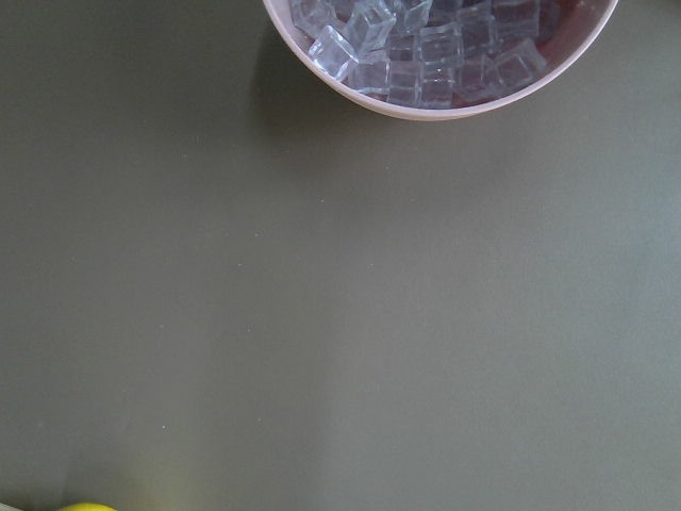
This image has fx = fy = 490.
Question: What's the depth of the point at (166, 400) in this frame in cm?
Answer: 36.3 centimetres

Question: I'd like the distance from the camera to the point at (459, 442). I need it in cm.
Answer: 35.4 centimetres

Question: Work out how far the point at (166, 400) is from the point at (486, 108). I need it in cm.
Answer: 29.6 centimetres

Question: how far away is the point at (391, 266) from the camera in this shot
I need it in cm.
Answer: 35.5 centimetres

